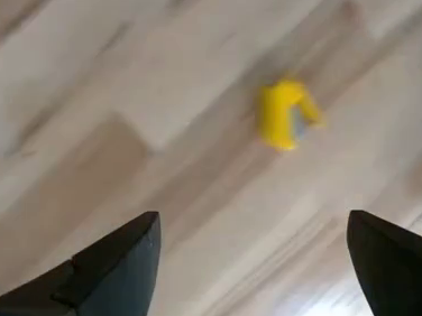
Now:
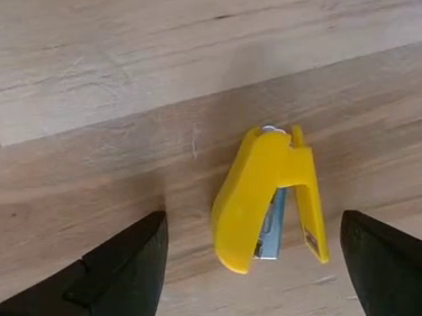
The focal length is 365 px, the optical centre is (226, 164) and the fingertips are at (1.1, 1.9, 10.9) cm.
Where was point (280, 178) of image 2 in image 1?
[290, 99]
